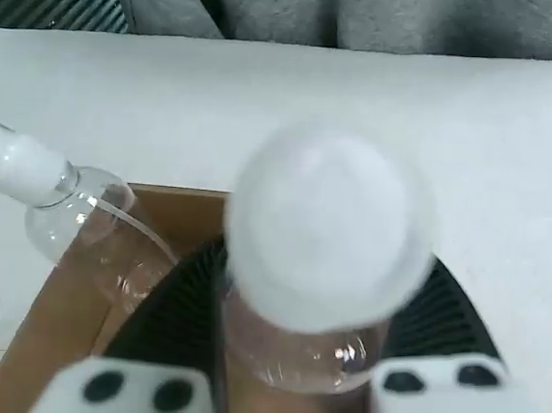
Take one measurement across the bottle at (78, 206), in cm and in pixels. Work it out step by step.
Physical size ≈ 3.9 cm
Edge pixels: (46, 256), (103, 170)
Apparent size = √((103 - 46)² + (256 - 170)²) = 103 px
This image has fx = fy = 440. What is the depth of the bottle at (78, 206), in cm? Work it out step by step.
Distance from the camera = focal length × physical size / apparent size = 440 × 3.9 / 103 = 16.7 cm
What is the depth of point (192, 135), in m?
0.323
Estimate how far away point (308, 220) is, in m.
0.107
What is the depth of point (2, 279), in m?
0.266
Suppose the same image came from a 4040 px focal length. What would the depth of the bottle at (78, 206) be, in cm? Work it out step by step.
Distance from the camera = focal length × physical size / apparent size = 4040 × 3.9 / 103 = 153.0 cm
